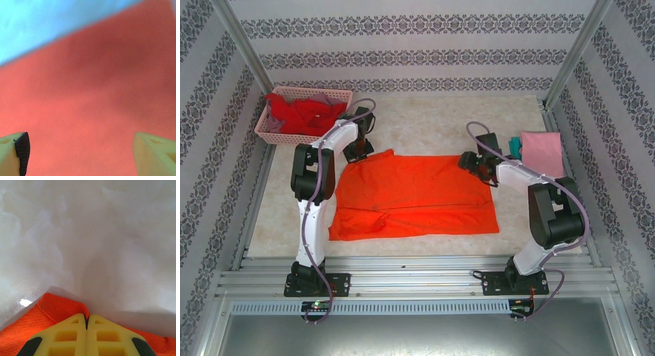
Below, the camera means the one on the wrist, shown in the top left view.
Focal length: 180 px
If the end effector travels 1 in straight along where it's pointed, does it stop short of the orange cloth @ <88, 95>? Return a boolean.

True

